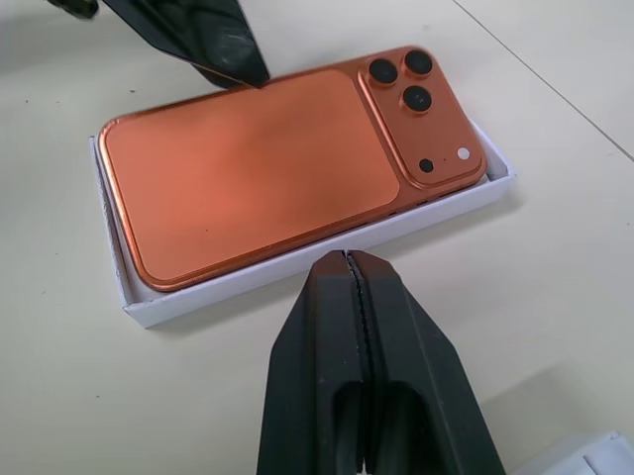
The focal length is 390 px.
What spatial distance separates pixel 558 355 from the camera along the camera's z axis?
159 mm

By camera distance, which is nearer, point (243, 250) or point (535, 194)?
point (243, 250)

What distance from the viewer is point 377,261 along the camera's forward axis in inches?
3.32

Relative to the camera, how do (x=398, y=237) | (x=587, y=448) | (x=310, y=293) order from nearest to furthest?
1. (x=310, y=293)
2. (x=587, y=448)
3. (x=398, y=237)

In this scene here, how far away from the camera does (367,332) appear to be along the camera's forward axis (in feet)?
0.217

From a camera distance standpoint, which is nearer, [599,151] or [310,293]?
[310,293]

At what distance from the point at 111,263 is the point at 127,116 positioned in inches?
2.51

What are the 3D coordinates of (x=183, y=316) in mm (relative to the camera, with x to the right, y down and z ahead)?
(-53, 33, 160)

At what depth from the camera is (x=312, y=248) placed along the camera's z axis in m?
0.158

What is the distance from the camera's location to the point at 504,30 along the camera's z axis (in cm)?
27.6

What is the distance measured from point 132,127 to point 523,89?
0.757ft

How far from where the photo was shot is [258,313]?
0.162 meters

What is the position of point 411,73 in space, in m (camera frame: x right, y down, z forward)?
(0.048, -0.079, 0.189)

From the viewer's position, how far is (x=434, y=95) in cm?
19.0

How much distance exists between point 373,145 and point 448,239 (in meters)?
0.057

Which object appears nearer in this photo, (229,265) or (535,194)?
(229,265)

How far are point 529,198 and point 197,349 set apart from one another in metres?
0.177

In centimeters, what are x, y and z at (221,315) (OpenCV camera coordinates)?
(-3.7, 3.2, 16.1)

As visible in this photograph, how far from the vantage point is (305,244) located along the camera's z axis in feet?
0.521

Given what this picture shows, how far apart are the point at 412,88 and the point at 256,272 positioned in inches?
4.55

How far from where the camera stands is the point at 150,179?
0.505ft

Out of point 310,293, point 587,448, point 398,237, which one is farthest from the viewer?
point 398,237

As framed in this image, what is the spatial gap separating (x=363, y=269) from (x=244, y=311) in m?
0.093
